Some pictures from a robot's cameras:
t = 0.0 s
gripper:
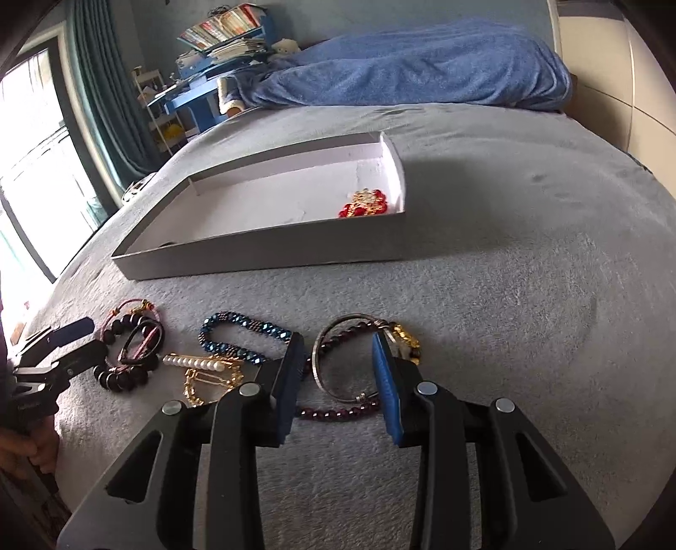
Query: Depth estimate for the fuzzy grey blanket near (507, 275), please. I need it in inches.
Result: 5.6
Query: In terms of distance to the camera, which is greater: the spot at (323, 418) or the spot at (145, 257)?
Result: spot at (145, 257)
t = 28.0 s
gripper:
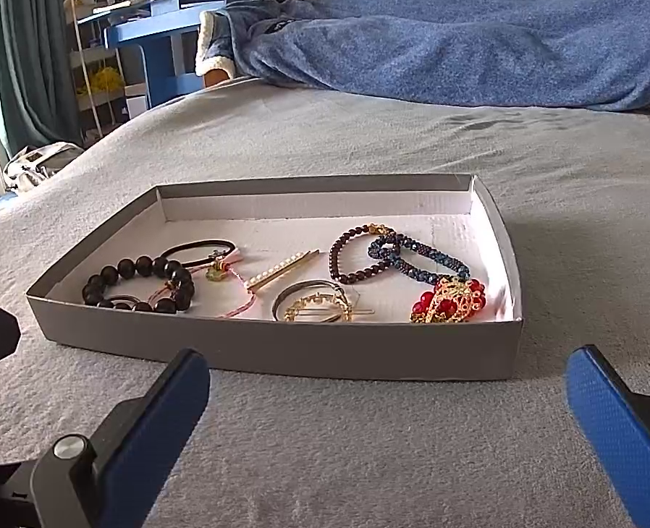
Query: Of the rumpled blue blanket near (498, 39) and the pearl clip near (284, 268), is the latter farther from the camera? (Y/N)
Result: N.
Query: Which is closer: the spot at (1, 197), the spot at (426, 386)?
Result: spot at (426, 386)
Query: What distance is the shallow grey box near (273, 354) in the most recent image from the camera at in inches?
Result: 8.4
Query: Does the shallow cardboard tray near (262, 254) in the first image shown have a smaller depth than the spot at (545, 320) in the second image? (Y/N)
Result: Y.
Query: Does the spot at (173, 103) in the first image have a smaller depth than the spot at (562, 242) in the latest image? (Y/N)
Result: N.
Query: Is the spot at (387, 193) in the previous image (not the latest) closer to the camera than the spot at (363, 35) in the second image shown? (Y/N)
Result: Y.
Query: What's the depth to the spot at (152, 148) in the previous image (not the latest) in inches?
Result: 60.4
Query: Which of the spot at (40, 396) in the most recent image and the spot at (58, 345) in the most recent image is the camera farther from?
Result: spot at (58, 345) in the most recent image
